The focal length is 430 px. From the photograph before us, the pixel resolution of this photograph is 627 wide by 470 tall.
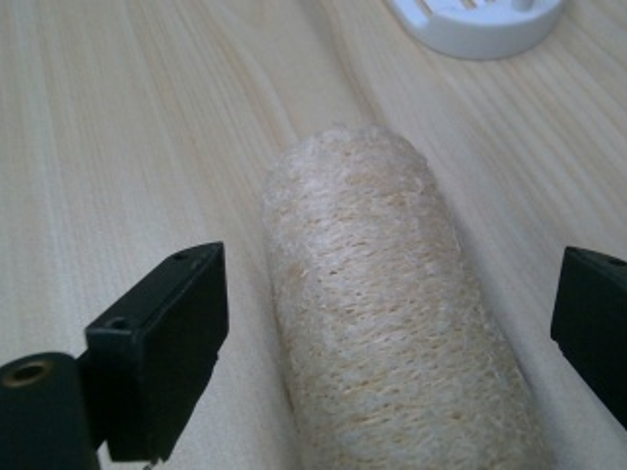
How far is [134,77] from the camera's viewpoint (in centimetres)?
18.0

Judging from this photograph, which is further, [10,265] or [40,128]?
[40,128]

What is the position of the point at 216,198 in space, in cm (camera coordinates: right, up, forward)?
(-3.3, 1.3, 15.1)

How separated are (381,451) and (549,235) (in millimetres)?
95

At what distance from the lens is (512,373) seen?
0.08 meters

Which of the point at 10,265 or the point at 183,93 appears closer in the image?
the point at 10,265

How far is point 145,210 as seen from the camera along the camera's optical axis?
152 millimetres

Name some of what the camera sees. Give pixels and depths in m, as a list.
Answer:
- pale tan loofah roll [394,302]: 0.079 m

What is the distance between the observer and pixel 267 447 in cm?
11.6

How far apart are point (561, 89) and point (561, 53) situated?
0.060 ft

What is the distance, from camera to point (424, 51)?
168 millimetres

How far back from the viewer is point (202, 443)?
11.9 centimetres

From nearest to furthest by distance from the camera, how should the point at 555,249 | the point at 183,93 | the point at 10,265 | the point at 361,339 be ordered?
the point at 361,339
the point at 555,249
the point at 10,265
the point at 183,93

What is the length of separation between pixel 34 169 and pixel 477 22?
173 mm

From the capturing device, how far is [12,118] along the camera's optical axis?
0.18 metres

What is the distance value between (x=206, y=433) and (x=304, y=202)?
72mm

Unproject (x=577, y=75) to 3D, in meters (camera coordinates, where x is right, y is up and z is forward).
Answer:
(0.101, 0.061, 0.154)

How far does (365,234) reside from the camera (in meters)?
0.09
